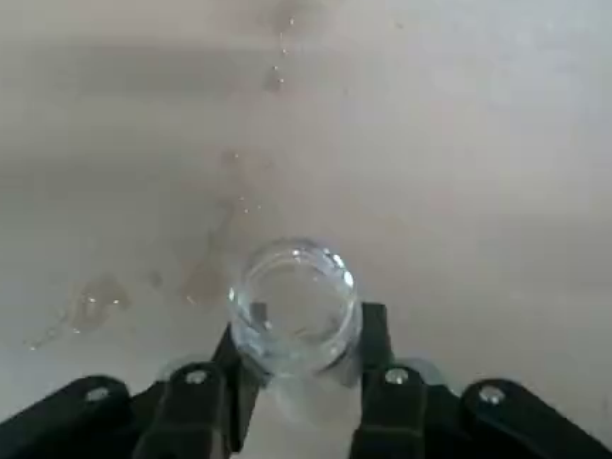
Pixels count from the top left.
For the vial at (295, 305), the width is 0.03 m.
The distance between the lens and the vial at (295, 305) is 0.13 m.
